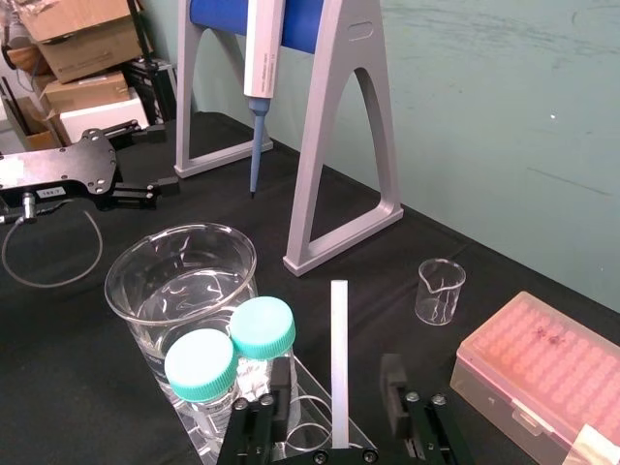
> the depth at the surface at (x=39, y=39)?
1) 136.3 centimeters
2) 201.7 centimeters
1) 136.3 centimeters
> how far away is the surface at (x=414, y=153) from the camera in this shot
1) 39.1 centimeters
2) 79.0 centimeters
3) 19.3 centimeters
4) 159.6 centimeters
2) 79.0 centimeters
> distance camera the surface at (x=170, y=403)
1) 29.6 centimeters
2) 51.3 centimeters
1) 29.6 centimeters
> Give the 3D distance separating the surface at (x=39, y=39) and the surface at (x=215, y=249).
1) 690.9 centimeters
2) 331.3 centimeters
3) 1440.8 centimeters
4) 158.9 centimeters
4) 158.9 centimeters
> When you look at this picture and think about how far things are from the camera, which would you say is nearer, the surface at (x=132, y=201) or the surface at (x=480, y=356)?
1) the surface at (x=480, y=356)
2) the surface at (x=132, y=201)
1) the surface at (x=480, y=356)
